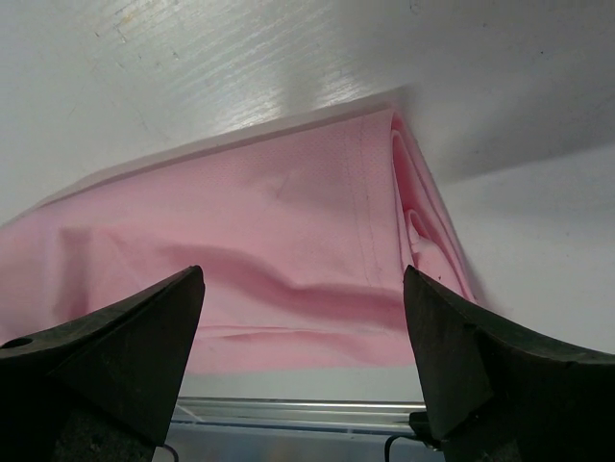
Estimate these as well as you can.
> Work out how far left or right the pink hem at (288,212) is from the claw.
left 0.3 inches
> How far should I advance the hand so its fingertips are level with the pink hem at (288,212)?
about 2.0 inches
